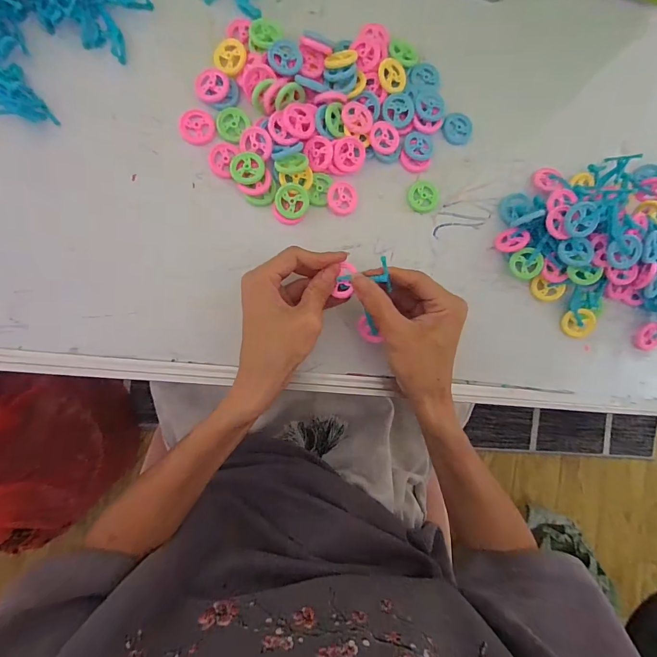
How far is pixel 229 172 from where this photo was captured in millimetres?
318

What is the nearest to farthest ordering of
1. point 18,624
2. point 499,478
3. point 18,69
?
point 18,624 → point 18,69 → point 499,478

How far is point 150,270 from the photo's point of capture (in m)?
0.318

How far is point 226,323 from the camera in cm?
32.6

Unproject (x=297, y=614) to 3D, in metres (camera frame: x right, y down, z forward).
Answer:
(-0.023, 0.218, 0.275)

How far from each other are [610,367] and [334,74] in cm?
40.0

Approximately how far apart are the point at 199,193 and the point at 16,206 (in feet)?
0.485

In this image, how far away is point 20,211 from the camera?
0.301m

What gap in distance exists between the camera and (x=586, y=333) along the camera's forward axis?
367mm

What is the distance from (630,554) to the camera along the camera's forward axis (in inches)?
36.97

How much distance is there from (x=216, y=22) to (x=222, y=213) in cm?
16.9

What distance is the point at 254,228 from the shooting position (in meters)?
0.326

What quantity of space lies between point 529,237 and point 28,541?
0.911 metres

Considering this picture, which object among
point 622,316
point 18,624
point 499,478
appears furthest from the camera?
point 499,478

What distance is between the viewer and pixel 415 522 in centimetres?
46.4

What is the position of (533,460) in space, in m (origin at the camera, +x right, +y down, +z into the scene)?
(0.525, 0.337, 0.927)

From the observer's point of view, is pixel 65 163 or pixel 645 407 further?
pixel 645 407

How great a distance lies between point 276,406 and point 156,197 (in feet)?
0.906

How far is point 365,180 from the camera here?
0.341 metres

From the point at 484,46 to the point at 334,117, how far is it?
0.624 feet

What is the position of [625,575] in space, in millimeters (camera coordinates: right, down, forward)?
(764, 636, 930)

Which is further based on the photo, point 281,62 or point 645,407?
point 645,407

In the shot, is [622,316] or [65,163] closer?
[65,163]
